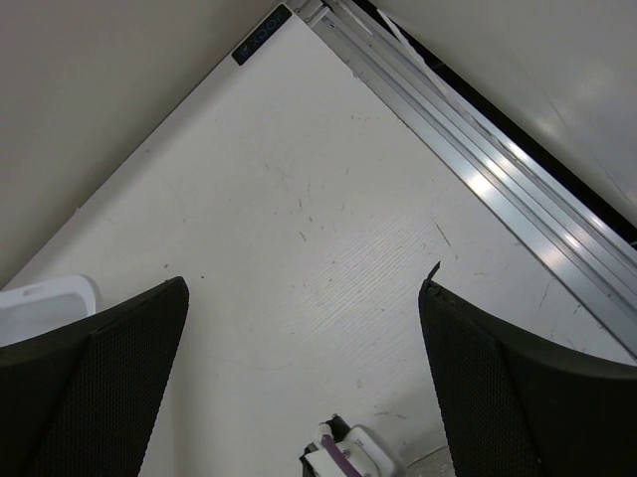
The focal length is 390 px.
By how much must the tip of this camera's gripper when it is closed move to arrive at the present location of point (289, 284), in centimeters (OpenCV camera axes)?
(-3.2, 3.5, 35.1)

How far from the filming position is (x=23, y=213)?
645 millimetres

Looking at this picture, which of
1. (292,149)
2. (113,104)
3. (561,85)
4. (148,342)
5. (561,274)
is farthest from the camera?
(113,104)

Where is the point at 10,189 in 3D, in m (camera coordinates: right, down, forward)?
(-0.480, -0.086, 0.600)

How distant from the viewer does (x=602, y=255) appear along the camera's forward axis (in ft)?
1.27

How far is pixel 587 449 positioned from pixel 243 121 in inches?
22.98

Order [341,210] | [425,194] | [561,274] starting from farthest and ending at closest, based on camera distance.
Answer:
[341,210] → [425,194] → [561,274]

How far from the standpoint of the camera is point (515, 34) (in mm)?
340

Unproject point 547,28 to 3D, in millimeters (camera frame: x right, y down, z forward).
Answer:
(178, -168, 299)

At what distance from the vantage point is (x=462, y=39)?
1.404ft

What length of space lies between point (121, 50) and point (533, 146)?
1.807 ft

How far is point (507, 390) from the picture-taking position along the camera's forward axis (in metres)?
0.08

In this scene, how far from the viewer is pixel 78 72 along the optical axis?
1.726 feet

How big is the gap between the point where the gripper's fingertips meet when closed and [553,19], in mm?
294

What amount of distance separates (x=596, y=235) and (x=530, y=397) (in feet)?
1.34

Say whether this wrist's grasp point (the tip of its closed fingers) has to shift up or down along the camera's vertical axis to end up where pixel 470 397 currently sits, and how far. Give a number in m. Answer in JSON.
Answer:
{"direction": "down", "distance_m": 0.023}

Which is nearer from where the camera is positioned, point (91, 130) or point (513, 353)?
point (513, 353)

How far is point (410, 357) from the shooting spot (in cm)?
42.7

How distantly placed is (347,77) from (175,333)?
18.62 inches

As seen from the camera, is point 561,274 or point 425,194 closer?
point 561,274

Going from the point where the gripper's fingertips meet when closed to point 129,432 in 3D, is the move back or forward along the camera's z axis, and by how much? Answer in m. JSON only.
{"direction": "back", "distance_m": 0.045}

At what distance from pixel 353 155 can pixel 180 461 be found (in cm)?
46.4

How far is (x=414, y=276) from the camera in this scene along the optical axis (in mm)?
441

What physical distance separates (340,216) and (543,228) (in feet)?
0.74

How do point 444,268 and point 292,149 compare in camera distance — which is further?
point 292,149

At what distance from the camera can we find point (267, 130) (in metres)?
0.56

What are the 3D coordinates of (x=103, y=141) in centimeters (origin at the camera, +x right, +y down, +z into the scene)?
(-34.9, -16.7, 62.5)
